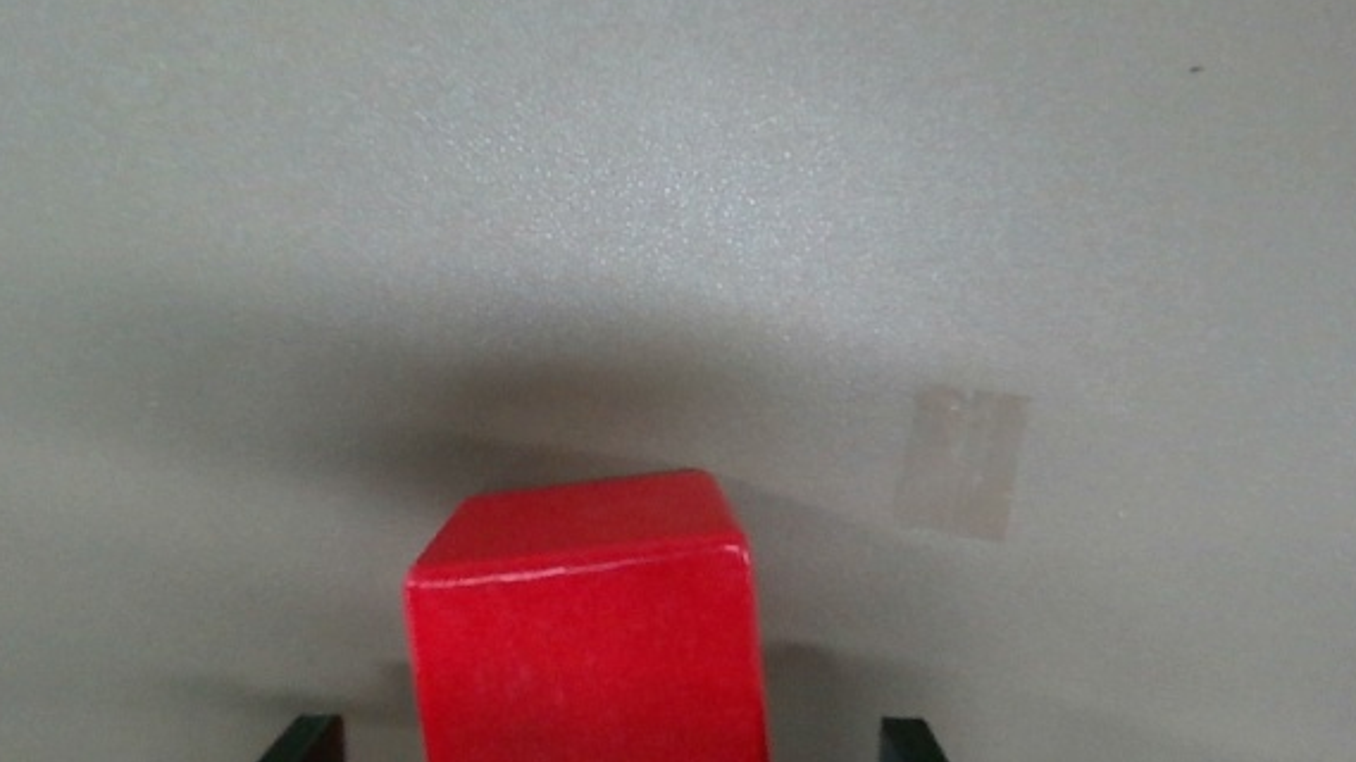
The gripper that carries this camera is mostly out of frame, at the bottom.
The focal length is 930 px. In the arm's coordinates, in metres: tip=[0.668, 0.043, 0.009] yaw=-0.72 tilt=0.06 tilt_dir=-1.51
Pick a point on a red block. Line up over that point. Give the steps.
Red block: at (589, 679)
Spot straight below the gripper: (614, 740)
Offset right in the image ~ -0.002 m
Offset up in the image ~ 0.026 m
Image right, in the arm's axes = (cos(yaw), sin(yaw)) = (cos(-0.72), sin(-0.72)) = (0.752, -0.659)
Image up, in the arm's axes = (-sin(yaw), cos(yaw)) = (0.659, 0.752)
Move = offset right * image right + offset up * image up = -0.002 * (0.752, -0.659) + 0.026 * (0.659, 0.752) = (0.016, 0.021) m
Goal = tip + move = (0.668, 0.043) + (0.016, 0.021) = (0.684, 0.064) m
Length of the move = sqrt(0.016**2 + 0.021**2) = 0.026 m
Already lined up (within 0.02 m)? 0.026 >= 0.02, so no
